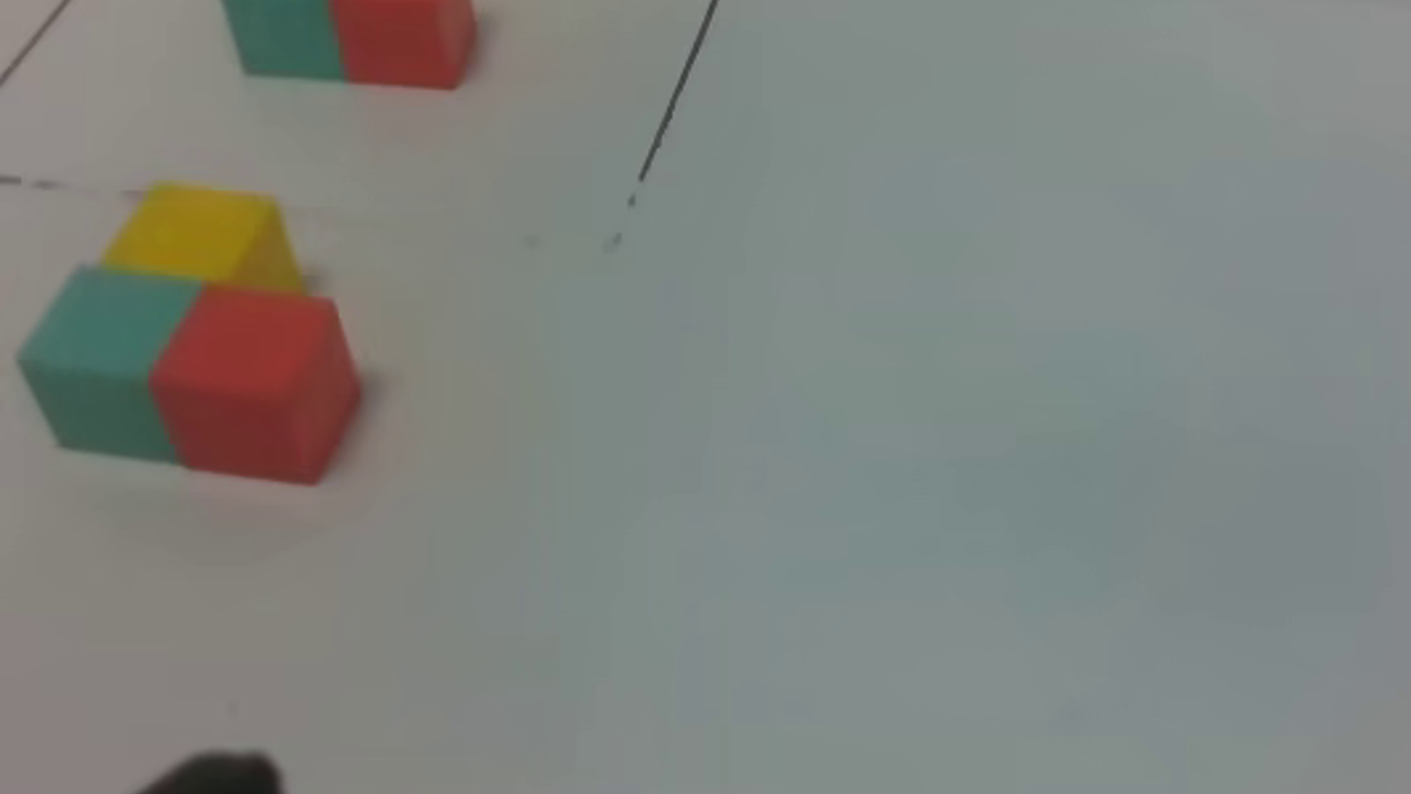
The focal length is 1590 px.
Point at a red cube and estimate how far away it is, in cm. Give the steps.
Position in the image: (403, 11)
Edges: (332, 13), (472, 13)
Span in the image = 472 − 332 = 140 px
Physical span ≈ 5.0 cm
Distance from the camera = focal length × physical span / span in the image = 1590 × 5.0 / 140 = 56.8 cm
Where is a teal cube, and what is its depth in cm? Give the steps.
Position in the image: (91, 350)
Edges: (91, 452), (116, 271)
Span in the image = √((116 − 91)² + (452 − 271)²) = 183 px
Physical span ≈ 5.2 cm
Distance from the camera = focal length × physical span / span in the image = 1590 × 5.2 / 183 = 45.2 cm
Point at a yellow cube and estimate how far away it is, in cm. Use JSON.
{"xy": [191, 231], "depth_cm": 47.5}
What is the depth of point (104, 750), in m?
0.398
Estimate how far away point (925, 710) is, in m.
0.412
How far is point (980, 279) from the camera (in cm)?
52.8
